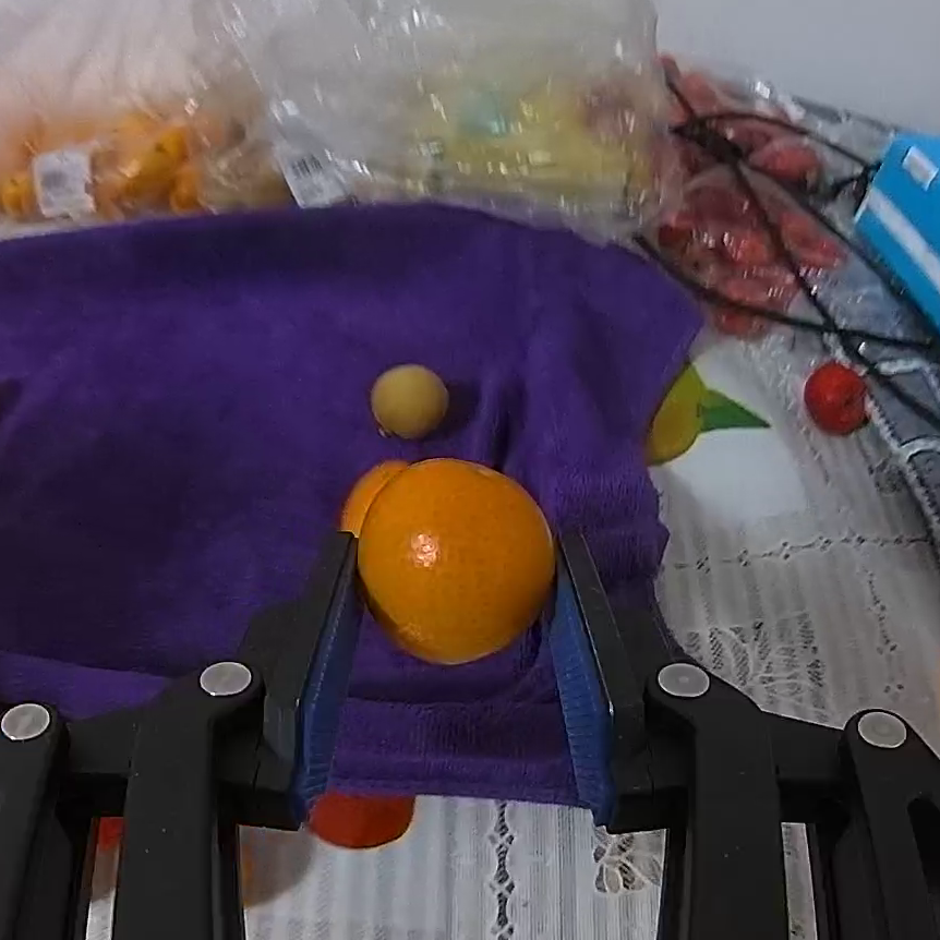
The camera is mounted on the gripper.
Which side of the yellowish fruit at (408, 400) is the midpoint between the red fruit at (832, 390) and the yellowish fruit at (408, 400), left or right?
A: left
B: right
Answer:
B
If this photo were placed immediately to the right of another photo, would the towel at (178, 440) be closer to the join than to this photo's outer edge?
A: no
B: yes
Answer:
B
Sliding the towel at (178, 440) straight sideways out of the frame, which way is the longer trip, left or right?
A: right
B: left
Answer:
A
